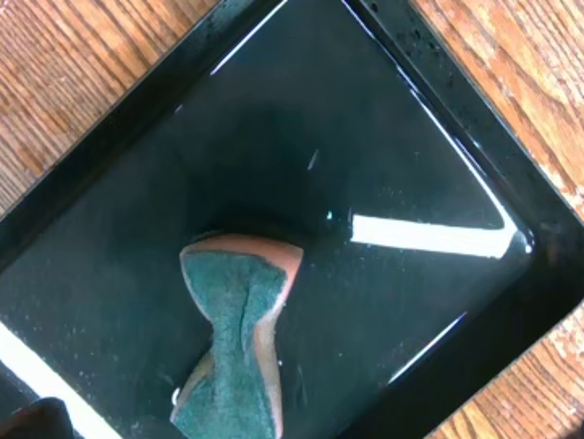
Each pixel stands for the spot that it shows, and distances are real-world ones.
Q1. What's the as-the-crow-flies distance from point (x=487, y=358) to point (x=298, y=428)?
A1. Point (x=487, y=358) and point (x=298, y=428) sit about 4.0 inches from each other.

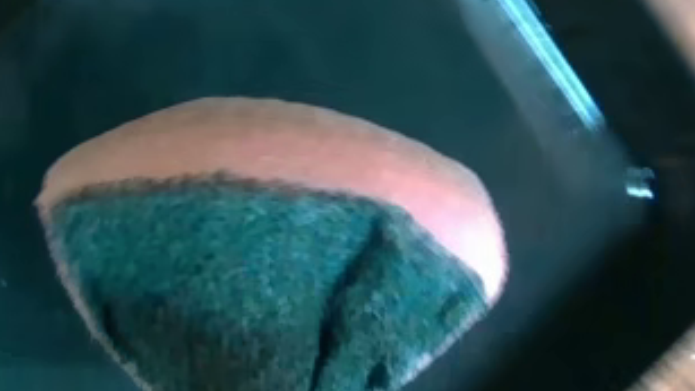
Q2. What's the as-the-crow-flies distance from point (x=687, y=186) to point (x=687, y=306)?
A2. Point (x=687, y=186) and point (x=687, y=306) sit about 1.4 inches from each other.

